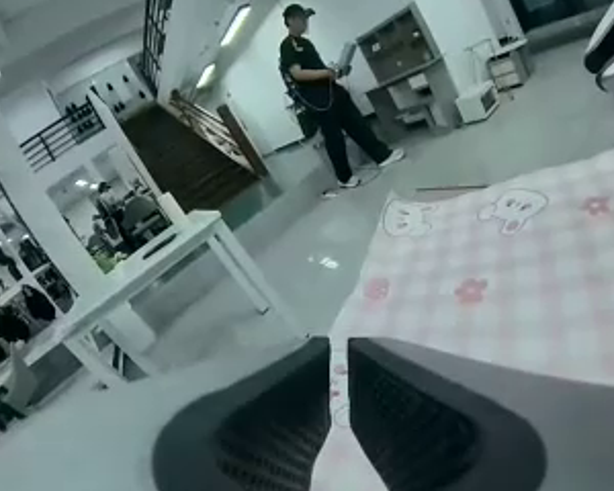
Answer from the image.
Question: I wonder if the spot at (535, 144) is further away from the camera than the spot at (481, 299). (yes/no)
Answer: yes

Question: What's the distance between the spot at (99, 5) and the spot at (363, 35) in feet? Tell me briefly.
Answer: Approximately 8.9 ft.

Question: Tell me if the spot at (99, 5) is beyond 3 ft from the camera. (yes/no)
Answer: yes

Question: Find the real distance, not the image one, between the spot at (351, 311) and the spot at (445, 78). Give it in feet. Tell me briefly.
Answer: ~10.2 ft

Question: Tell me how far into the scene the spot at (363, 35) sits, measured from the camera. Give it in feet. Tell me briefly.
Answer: Approximately 9.6 ft.

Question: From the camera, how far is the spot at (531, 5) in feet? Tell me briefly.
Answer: Looks like 10.4 ft.

